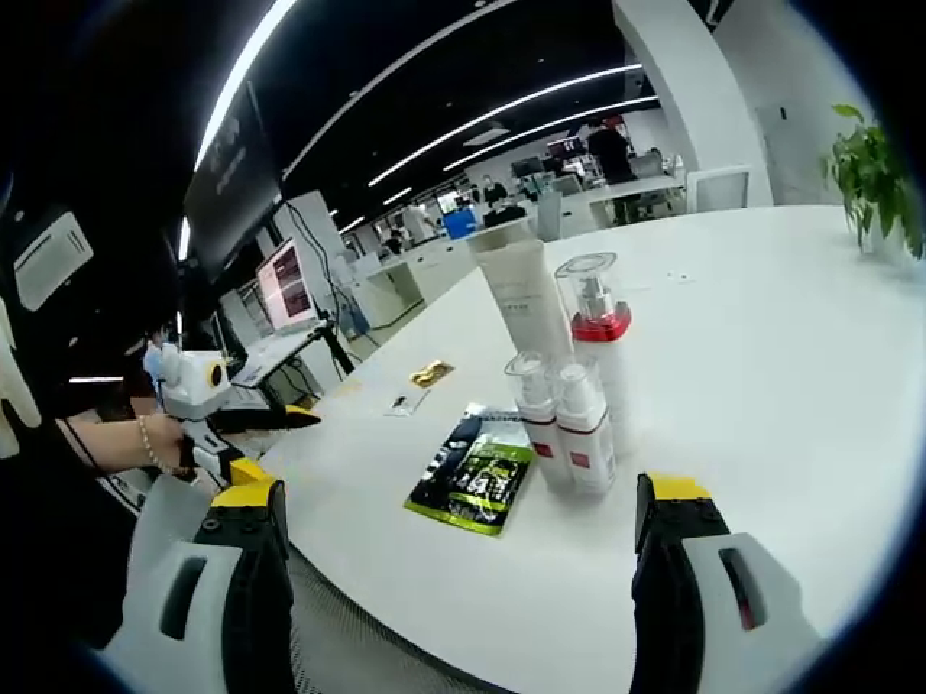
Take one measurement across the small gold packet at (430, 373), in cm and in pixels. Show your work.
Actual size ≈ 6.1 cm
Opposite edges: (416, 383), (445, 364)
Size in pixels = √((445 - 416)² + (383 - 364)²) = 35 px
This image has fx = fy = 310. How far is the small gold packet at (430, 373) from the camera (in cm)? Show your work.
Distance = focal length × actual size / size in pixels = 310 × 6.1 / 35 = 54.0 cm
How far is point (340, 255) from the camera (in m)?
3.895
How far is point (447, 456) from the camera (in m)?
0.326
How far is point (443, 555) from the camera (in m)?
0.215
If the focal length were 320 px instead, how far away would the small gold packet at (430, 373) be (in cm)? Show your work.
Distance = focal length × actual size / size in pixels = 320 × 6.1 / 35 = 55.8 cm
